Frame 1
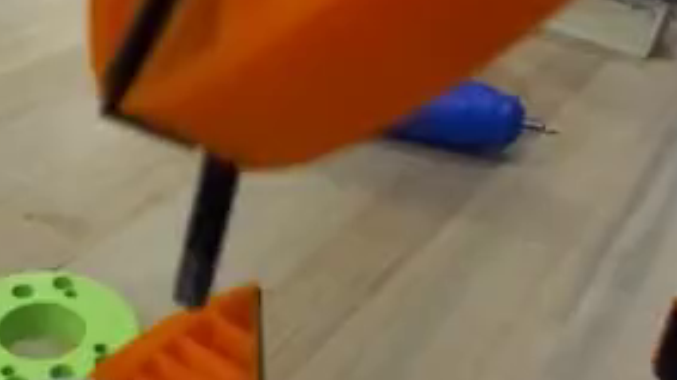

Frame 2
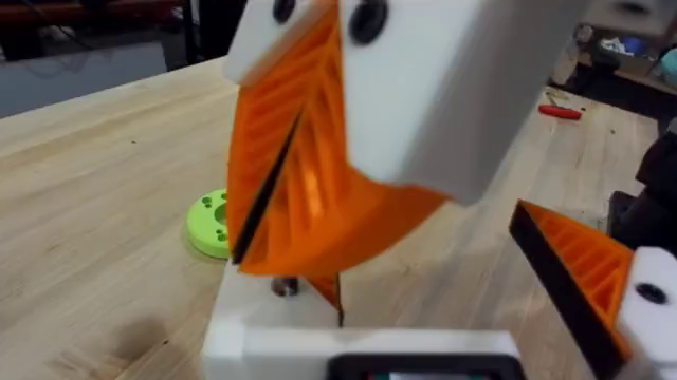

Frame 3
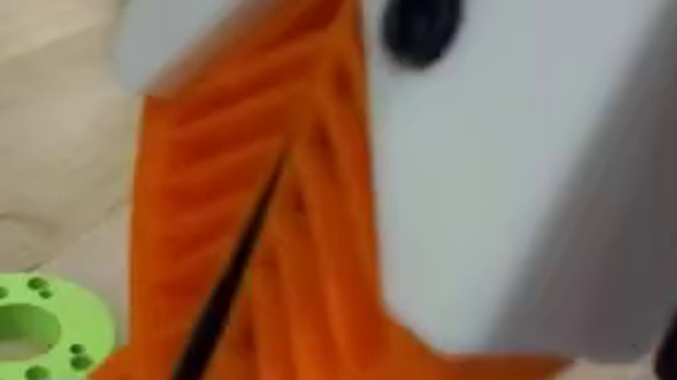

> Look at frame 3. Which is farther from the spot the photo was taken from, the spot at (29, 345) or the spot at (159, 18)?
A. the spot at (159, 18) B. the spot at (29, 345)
B
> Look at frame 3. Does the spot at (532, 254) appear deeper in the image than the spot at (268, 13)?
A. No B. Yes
A
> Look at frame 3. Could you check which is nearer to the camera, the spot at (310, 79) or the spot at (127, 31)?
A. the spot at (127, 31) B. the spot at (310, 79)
B
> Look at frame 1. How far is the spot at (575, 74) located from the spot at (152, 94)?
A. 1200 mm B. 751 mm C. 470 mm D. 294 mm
B
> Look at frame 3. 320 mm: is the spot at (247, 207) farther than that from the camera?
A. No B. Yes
A
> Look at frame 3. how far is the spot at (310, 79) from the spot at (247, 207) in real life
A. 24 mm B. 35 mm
A
